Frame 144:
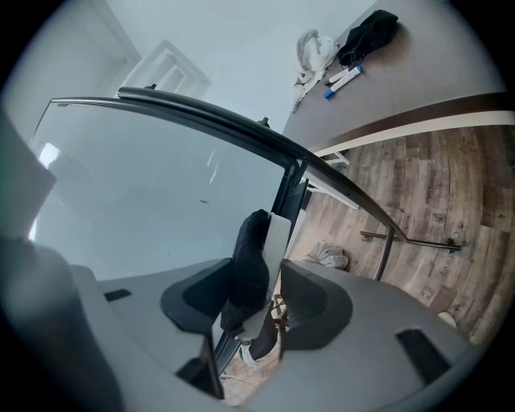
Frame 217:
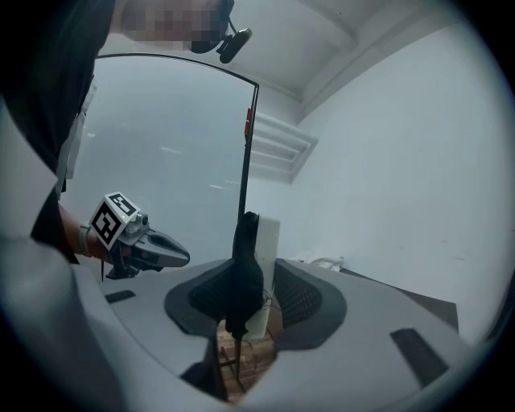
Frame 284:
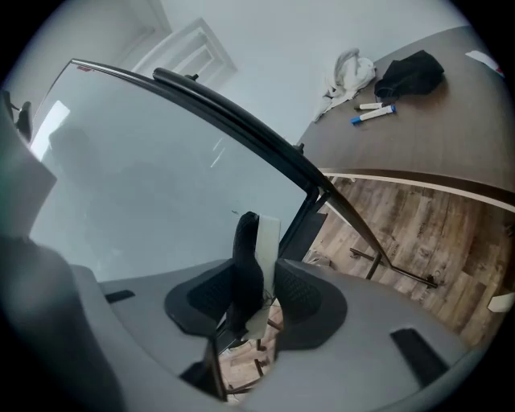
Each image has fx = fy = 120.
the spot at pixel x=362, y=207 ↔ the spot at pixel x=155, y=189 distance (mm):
1234
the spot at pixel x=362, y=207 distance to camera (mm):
834
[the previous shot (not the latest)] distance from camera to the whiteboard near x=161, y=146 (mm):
260
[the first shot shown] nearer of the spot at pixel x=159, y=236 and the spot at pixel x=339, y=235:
spot at pixel x=159, y=236
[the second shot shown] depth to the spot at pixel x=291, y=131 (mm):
1178
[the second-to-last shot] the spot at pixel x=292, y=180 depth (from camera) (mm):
1682
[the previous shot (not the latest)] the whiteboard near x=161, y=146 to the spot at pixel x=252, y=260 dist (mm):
365
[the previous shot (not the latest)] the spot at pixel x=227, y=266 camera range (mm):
88
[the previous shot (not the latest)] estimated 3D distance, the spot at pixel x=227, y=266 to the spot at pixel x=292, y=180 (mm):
1716
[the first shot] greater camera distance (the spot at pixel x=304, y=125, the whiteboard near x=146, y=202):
spot at pixel x=304, y=125
